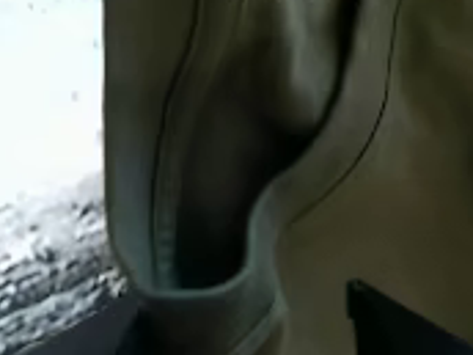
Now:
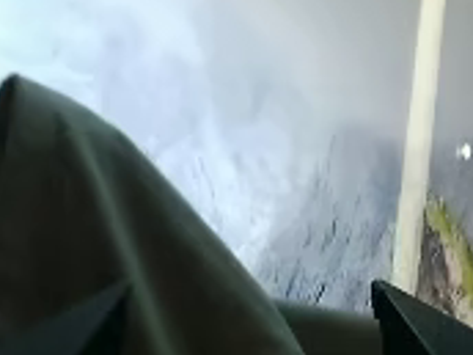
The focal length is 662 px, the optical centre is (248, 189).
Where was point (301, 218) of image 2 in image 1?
out of view
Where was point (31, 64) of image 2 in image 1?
out of view
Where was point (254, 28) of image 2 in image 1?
out of view
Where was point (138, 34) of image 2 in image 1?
out of view
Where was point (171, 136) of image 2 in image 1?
out of view
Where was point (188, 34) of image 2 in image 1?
out of view
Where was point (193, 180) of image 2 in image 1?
out of view
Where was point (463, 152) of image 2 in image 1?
out of view
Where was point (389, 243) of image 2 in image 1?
out of view
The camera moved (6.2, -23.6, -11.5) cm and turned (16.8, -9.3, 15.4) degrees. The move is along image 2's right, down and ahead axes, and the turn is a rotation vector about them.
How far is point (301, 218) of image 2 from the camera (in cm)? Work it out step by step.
In image 1: out of view, so can't triangulate
Depth by eye ≈ 41.6 cm
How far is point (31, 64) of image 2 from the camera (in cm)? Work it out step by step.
In image 1: out of view, so can't triangulate
Depth by eye ≈ 33.8 cm
